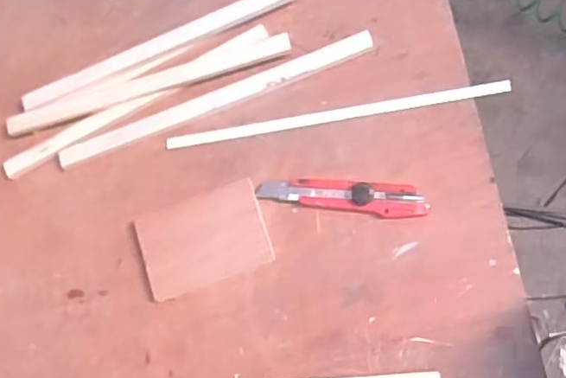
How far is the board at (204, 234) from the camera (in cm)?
59.3
